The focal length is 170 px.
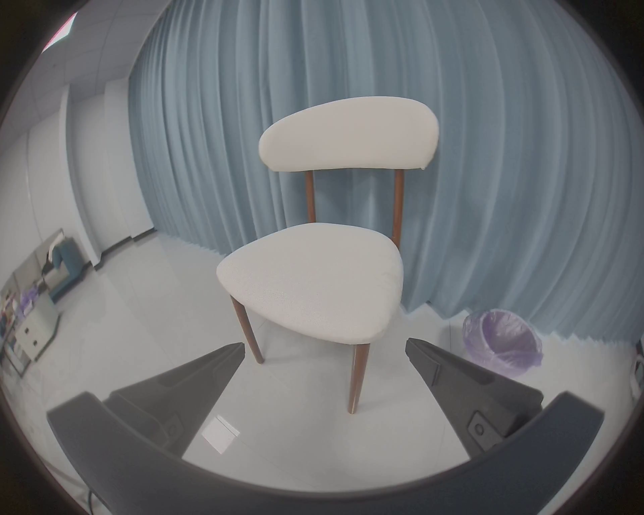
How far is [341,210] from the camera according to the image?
0.669 m

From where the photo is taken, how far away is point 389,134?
315 millimetres

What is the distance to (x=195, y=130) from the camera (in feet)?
2.303

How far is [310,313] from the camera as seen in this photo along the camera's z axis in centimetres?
23.9

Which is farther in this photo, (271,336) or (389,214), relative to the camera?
(271,336)

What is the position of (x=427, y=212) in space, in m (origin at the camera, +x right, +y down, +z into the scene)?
(0.335, -0.144, 0.486)

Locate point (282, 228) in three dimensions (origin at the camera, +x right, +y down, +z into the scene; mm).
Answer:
(-182, -135, 782)

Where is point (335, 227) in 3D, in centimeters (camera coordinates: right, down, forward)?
(4.1, -9.3, 51.8)

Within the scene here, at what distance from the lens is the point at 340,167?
435 mm

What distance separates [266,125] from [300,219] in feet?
1.334

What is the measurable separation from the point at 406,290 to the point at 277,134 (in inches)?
28.99

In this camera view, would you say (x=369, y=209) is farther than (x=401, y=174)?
Yes

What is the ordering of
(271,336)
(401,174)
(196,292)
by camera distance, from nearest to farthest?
(401,174)
(271,336)
(196,292)

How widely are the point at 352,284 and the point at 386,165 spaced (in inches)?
11.83

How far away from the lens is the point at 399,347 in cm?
60.9

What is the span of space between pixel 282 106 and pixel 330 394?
1001 mm

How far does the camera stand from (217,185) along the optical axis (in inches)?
33.48

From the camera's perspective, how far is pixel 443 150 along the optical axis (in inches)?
14.39

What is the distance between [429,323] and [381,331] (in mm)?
652

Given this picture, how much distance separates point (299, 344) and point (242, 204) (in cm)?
74.5

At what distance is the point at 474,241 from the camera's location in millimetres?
465

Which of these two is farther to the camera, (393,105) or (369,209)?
(369,209)

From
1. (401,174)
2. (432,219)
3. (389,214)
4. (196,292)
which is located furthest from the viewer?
(196,292)
